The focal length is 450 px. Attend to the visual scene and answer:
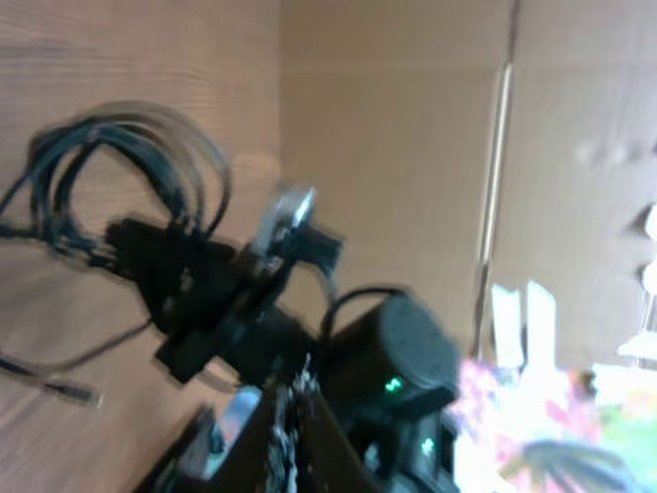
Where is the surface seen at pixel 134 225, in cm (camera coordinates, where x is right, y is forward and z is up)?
(-12.5, 27.8, 1.4)

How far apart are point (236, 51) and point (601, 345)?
35.20 inches

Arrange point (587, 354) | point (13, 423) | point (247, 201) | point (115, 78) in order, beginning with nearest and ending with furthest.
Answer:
point (13, 423)
point (115, 78)
point (247, 201)
point (587, 354)

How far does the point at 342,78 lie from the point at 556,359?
2.387ft

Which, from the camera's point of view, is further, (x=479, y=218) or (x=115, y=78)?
(x=479, y=218)

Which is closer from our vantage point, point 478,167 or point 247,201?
point 247,201

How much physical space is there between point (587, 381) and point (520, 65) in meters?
0.65

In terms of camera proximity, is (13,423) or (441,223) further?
(441,223)

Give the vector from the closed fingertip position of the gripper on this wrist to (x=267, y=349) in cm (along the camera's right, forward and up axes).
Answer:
(-3.2, 18.6, -3.2)

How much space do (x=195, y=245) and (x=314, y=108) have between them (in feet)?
2.31

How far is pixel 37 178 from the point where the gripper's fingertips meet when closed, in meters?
0.27

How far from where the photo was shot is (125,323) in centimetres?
47.3

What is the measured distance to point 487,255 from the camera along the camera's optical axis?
3.045 ft

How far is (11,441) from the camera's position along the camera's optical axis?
0.34 metres

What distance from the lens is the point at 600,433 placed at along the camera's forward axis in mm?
952

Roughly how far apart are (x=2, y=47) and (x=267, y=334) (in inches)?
11.37

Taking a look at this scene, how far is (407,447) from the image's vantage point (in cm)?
29.7

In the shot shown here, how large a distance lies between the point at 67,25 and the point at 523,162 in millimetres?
777

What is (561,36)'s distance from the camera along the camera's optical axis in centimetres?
80.1

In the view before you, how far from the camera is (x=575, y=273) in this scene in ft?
2.96

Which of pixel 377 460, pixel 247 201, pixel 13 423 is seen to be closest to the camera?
pixel 377 460

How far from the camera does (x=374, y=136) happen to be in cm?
91.3

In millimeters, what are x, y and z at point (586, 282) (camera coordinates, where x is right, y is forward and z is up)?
(503, 902, -71)

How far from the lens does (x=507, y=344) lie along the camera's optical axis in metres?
0.97

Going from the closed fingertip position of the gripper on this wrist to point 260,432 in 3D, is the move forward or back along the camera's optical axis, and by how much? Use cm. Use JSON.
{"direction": "back", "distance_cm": 2.6}

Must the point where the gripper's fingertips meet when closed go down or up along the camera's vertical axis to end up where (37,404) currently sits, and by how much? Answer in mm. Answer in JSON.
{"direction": "down", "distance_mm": 102}

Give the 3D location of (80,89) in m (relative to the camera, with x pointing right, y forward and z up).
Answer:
(-0.226, 0.388, 0.143)
